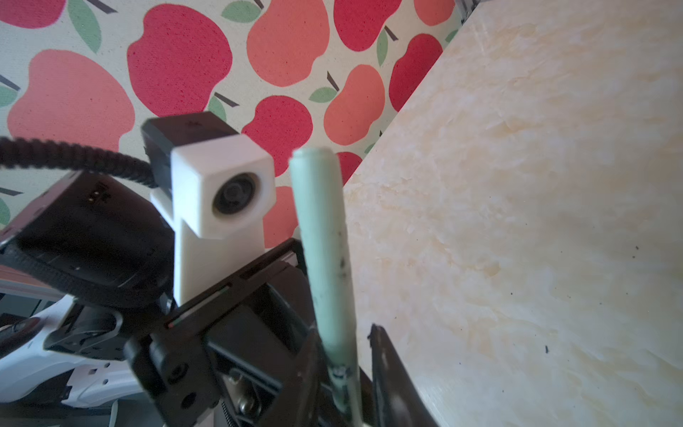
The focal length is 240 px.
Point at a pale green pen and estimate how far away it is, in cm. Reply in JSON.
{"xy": [314, 163], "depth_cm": 5.2}
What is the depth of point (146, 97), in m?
0.424
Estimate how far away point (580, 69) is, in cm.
32.7
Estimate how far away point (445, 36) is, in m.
0.615
